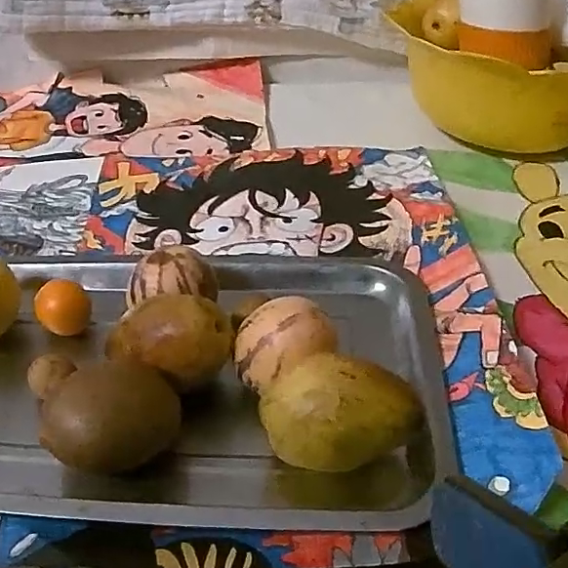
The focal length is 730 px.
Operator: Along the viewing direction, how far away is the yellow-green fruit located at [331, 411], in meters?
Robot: Its depth is about 0.308 m.
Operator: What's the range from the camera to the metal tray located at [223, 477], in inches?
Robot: Estimated at 13.4 in.
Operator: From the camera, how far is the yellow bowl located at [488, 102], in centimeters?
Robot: Looks like 51.6 cm.
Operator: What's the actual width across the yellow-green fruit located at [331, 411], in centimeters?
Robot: Best guess: 6.5 cm.
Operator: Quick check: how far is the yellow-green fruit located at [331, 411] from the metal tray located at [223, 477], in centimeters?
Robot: About 6.6 cm.
